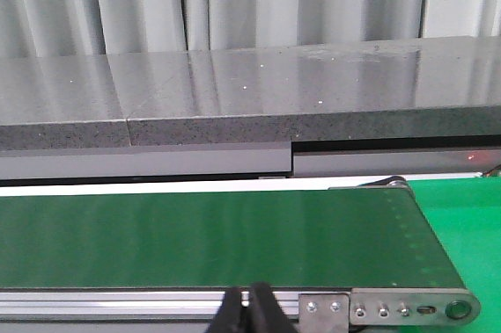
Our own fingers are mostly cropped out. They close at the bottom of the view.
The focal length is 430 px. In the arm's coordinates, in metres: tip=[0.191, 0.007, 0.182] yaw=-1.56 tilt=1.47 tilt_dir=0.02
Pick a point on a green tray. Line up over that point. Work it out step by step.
Green tray: pixel (484, 264)
Spot straight below the gripper: below the image
Error right in the image ~ 0.210 m
Error up in the image ~ 0.255 m
Image right, in the arm's axes = (cos(yaw), sin(yaw)) = (cos(-1.56), sin(-1.56)) = (0.011, -1.000)
Image up, in the arm's axes = (-sin(yaw), cos(yaw)) = (1.000, 0.011)
Move = error right * image right + error up * image up = 0.210 * (0.011, -1.000) + 0.255 * (1.000, 0.011) = (0.257, -0.207) m
Target = tip + move = (0.191, 0.007) + (0.257, -0.207) = (0.448, -0.200) m
Distance to move = sqrt(0.257**2 + (-0.207)**2) = 0.330 m
Lined up to begin with (within 0.02 m)? 0.330 >= 0.02, so no
